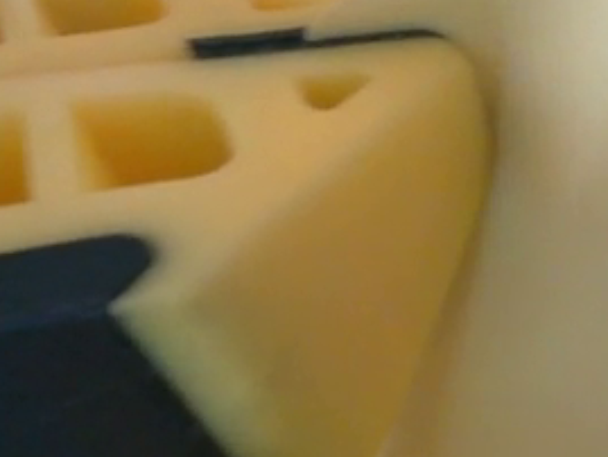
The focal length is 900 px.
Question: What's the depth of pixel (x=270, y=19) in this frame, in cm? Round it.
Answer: 7 centimeters

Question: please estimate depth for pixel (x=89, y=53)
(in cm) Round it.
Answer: 7 centimeters

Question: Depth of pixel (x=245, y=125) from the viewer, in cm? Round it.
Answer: 6 centimeters

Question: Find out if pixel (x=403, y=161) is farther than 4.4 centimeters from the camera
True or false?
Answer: true

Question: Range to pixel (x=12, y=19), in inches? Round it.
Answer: 3 inches

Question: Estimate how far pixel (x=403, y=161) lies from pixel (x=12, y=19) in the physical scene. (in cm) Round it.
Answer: 3 centimeters

